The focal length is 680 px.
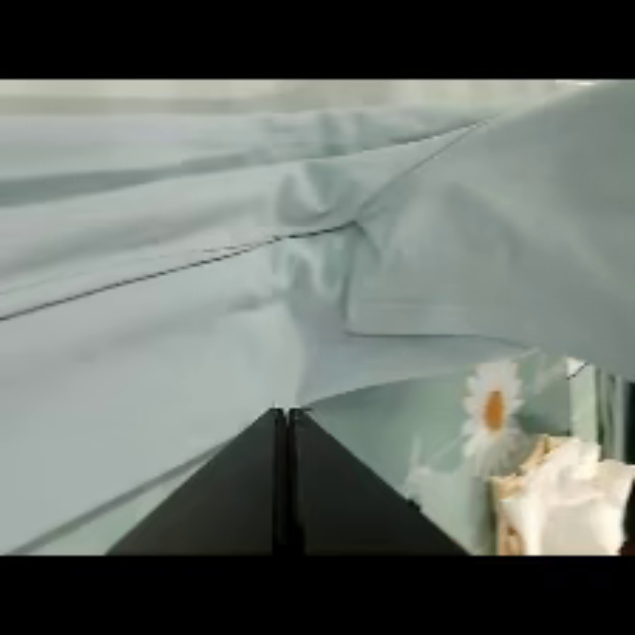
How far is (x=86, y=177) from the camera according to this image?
11.16 inches

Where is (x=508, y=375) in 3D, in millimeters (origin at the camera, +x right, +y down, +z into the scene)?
(183, 40, 587)

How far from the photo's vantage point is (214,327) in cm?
33.6

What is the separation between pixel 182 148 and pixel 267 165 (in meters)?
0.055

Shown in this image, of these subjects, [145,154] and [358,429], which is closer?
[145,154]

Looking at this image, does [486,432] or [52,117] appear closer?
[52,117]

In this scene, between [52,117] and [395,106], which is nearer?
[52,117]

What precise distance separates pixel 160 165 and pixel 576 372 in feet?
1.757

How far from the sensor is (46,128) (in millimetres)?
270

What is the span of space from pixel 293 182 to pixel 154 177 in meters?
0.087

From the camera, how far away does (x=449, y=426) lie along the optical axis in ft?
1.696

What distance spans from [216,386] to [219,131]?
0.414ft

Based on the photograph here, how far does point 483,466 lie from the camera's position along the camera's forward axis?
0.558 m

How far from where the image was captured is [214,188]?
0.333 m

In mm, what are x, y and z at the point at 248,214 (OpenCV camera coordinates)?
(-25, -59, 350)

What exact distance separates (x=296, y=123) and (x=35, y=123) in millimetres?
152

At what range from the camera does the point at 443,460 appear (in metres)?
0.512

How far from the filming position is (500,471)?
58.0cm

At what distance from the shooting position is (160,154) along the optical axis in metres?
0.310

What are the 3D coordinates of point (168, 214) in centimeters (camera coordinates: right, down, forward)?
(-5.8, -5.3, 31.3)

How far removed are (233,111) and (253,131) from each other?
15 mm
